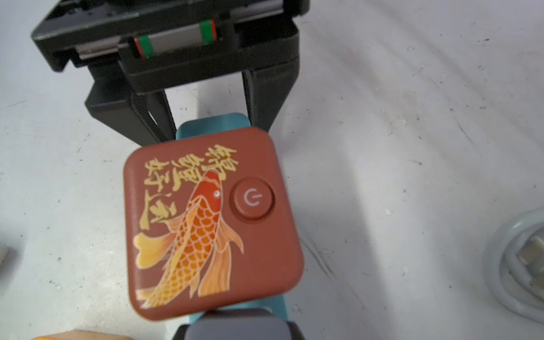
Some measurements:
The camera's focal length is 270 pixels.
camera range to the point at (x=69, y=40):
9.0 cm
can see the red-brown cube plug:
YES
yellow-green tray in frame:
NO
